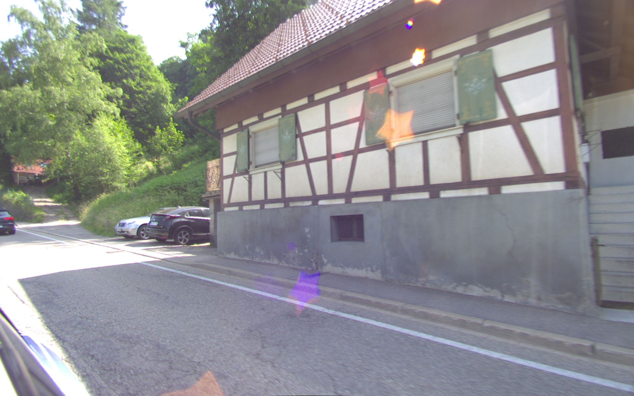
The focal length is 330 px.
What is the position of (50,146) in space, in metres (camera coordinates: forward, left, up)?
(37.40, 29.76, 5.57)

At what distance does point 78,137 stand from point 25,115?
303 inches

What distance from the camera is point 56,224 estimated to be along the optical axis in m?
27.6

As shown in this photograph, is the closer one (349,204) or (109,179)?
(349,204)

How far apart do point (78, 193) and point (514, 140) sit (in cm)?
4131

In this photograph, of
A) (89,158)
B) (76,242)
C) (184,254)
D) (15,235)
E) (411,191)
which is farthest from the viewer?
(89,158)

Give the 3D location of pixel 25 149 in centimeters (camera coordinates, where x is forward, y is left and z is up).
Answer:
(3063, 2660, 427)

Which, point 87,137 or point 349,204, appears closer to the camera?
point 349,204

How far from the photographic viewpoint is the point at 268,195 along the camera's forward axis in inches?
310

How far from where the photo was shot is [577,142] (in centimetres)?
414

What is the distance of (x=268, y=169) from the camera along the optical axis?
8109 mm

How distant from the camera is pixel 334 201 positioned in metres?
6.57

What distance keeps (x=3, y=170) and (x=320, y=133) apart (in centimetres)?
6273

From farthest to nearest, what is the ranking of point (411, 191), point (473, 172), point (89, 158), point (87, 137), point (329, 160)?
point (87, 137), point (89, 158), point (329, 160), point (411, 191), point (473, 172)

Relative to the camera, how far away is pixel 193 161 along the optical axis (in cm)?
3631

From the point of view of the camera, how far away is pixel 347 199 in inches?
251

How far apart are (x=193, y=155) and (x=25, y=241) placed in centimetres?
2236

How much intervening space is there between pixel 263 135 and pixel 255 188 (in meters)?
1.32

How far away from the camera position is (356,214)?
6150 millimetres

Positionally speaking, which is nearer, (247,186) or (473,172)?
(473,172)

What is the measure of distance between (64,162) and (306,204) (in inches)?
1521

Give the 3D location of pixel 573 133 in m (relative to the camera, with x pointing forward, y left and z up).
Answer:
(4.16, -3.30, 0.77)

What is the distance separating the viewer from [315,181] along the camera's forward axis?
6.95 meters
